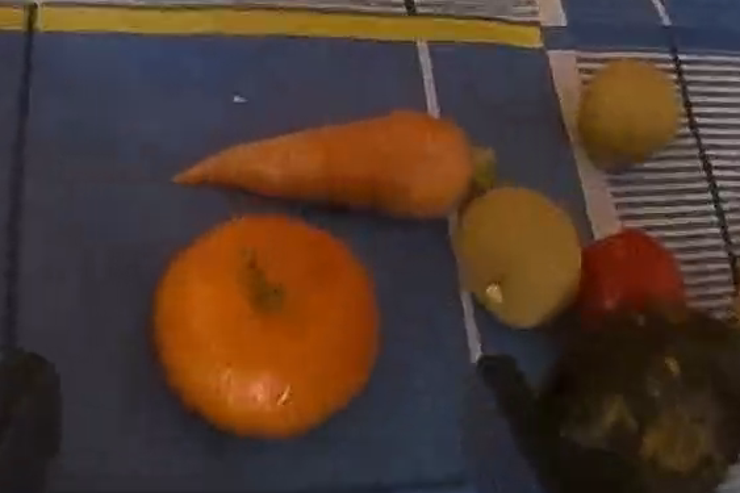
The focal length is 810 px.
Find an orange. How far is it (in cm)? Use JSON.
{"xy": [267, 326], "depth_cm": 12.6}
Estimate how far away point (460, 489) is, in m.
0.146
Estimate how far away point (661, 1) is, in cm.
21.2
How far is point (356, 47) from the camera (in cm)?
19.1
